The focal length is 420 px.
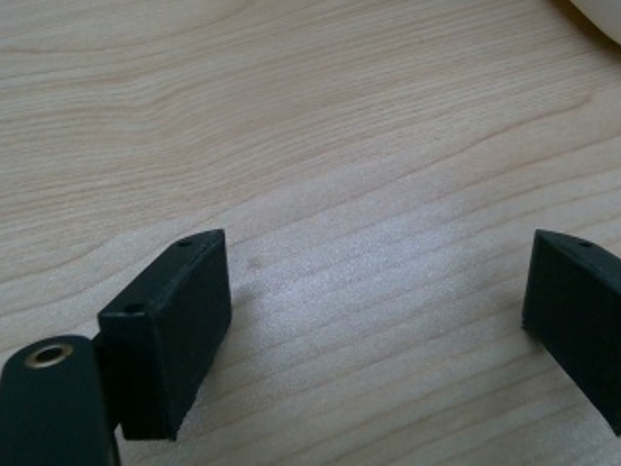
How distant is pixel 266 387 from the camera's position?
0.329 ft

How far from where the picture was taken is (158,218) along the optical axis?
12.3 centimetres

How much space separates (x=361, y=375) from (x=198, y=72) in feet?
0.38

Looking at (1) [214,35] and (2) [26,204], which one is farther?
(1) [214,35]

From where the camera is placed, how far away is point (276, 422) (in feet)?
0.32

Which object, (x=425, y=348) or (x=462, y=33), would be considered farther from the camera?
(x=462, y=33)

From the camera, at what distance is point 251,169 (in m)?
0.13

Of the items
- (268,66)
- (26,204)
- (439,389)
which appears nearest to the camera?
(439,389)

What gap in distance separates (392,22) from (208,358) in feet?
0.46

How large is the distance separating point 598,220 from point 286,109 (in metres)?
0.10

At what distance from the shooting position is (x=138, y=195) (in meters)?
0.13

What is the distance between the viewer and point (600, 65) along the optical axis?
144 mm

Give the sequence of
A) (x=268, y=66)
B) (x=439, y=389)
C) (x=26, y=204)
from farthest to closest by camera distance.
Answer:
(x=268, y=66) > (x=26, y=204) > (x=439, y=389)

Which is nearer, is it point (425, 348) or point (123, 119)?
point (425, 348)

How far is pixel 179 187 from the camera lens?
0.13m

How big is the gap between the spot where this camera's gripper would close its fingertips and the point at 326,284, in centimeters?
1.4

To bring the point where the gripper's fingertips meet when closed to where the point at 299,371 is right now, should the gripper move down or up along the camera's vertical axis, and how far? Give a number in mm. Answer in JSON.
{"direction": "down", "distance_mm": 26}

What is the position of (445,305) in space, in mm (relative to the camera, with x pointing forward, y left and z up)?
(107, -35, -19)

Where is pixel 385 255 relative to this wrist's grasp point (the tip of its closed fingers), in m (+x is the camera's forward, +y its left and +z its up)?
(0.002, -0.004, 0.001)

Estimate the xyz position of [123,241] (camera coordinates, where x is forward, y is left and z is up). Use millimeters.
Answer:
(120, 52, -2)

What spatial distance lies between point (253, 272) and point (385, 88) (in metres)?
0.08

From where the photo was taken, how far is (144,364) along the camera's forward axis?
0.206 feet

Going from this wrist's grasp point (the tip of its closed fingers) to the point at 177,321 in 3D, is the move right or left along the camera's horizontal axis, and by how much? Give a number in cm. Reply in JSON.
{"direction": "left", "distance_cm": 3.7}

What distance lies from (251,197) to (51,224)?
0.06 metres

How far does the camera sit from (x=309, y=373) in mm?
101

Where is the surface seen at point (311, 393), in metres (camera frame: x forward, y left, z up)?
(0.099, 0.000, -0.038)
